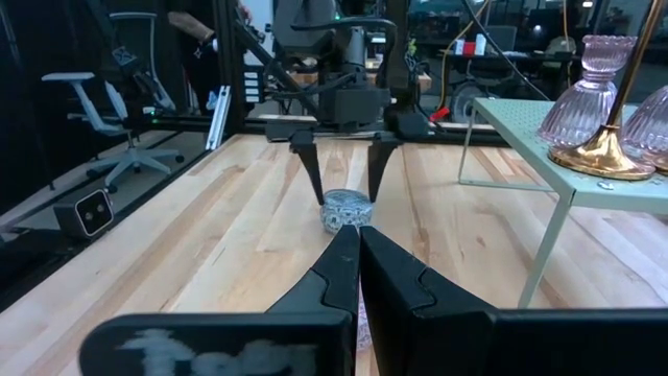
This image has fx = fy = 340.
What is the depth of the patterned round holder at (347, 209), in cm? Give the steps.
Actual size ≈ 6.0 cm
Opposite edges: (320, 211), (372, 211)
Size in pixels = 372 - 320 = 52 px
Distance = focal length × actual size / size in pixels = 340 × 6.0 / 52 = 39.2 cm
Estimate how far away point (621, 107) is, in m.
0.240
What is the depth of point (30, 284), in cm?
32.0
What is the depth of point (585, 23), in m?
3.518
